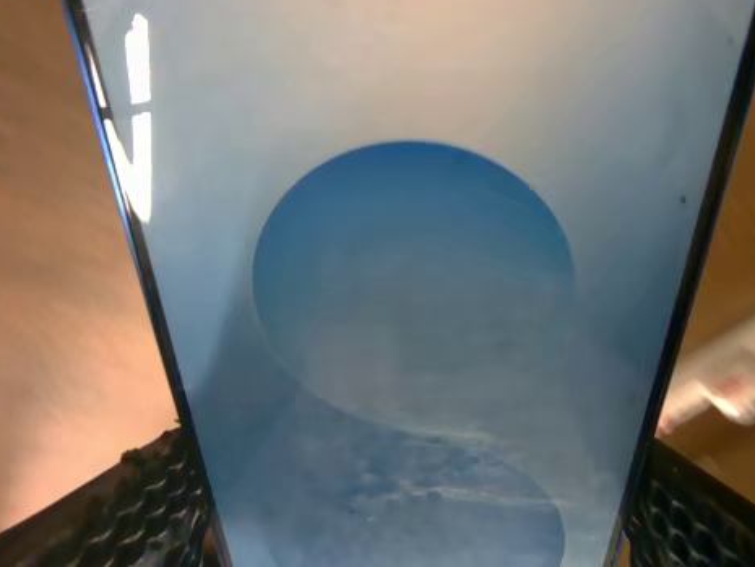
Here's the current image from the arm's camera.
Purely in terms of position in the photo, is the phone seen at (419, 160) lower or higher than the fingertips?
higher
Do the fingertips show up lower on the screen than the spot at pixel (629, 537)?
no
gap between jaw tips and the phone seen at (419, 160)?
5.6 centimetres
